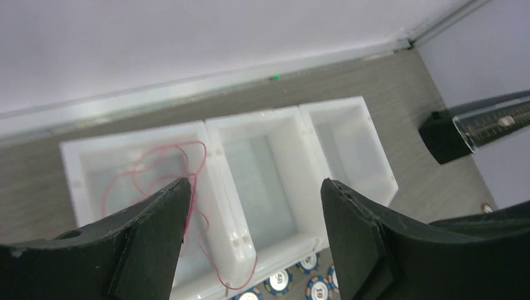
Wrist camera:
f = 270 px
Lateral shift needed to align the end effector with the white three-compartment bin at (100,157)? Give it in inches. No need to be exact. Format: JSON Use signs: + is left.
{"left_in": 6}
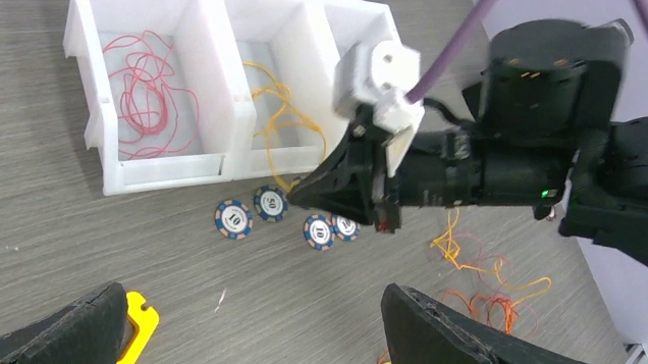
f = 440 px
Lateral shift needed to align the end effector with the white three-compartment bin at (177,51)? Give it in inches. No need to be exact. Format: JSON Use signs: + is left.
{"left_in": 4}
